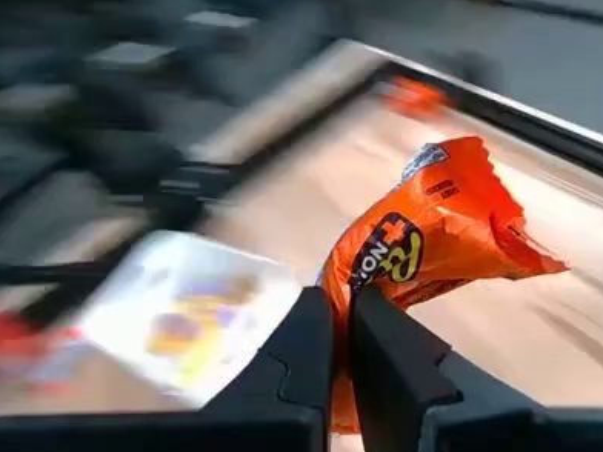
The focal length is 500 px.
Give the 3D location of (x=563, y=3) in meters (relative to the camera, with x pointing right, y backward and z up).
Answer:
(1.207, -2.273, 1.023)

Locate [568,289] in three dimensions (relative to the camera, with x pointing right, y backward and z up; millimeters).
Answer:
(214, -398, -51)

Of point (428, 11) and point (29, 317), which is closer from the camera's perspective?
point (29, 317)

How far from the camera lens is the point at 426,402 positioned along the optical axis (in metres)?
0.060

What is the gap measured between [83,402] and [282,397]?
57.7cm

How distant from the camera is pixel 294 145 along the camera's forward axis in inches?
28.27

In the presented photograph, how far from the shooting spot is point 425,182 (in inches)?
4.12

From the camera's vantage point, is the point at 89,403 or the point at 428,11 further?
the point at 428,11

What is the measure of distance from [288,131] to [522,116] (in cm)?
33.7

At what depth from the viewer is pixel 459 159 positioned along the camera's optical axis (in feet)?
0.352

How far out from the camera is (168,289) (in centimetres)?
55.8

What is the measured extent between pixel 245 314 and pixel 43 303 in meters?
0.422

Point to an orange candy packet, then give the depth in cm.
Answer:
[437, 246], 10.2 cm

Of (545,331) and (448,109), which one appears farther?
(448,109)

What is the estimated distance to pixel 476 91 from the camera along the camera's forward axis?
0.607 m

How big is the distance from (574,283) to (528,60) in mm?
1996

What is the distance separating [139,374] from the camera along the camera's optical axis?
0.547 meters

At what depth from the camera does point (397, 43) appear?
273.0cm
